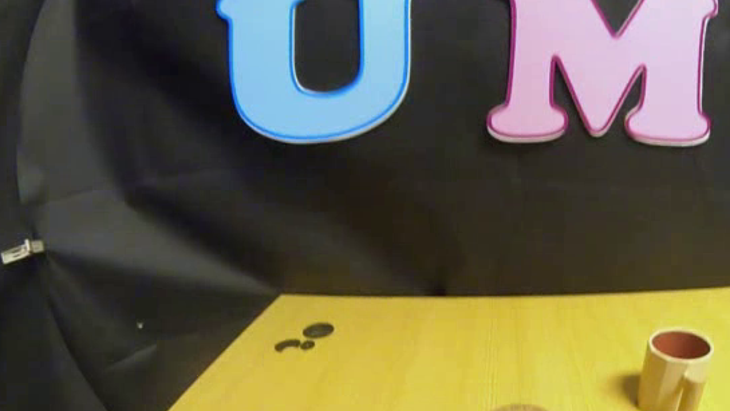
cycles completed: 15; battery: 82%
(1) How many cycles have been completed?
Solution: 15 cycles
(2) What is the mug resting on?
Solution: The mug is on the wooden table.
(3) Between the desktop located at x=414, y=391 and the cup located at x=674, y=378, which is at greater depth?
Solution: the desktop
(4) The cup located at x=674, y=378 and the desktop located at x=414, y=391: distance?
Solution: around 0.312 meters
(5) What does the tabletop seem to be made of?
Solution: The tabletop seems to be made of light-coloured wood.
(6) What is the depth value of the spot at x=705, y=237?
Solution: around 0.553 meters
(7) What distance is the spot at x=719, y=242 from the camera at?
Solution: around 0.547 meters
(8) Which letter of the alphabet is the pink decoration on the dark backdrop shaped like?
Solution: The pink decoration is shaped like the letter M.
